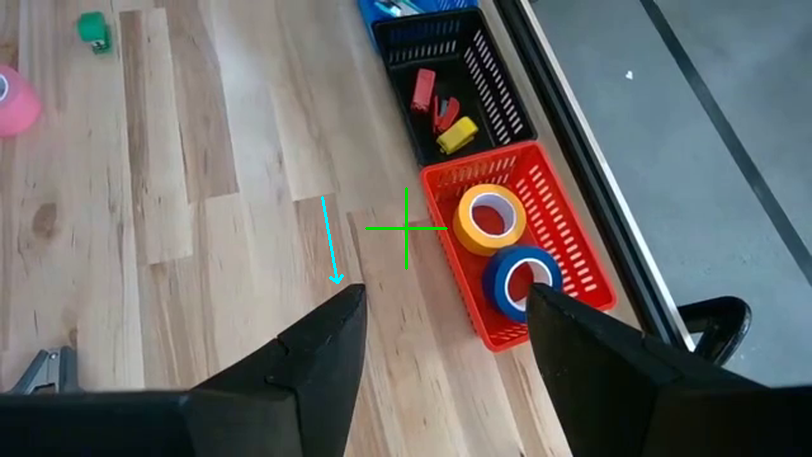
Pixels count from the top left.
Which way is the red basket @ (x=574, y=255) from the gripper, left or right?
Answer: Right.
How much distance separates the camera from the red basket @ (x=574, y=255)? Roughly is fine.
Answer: About 346 mm.
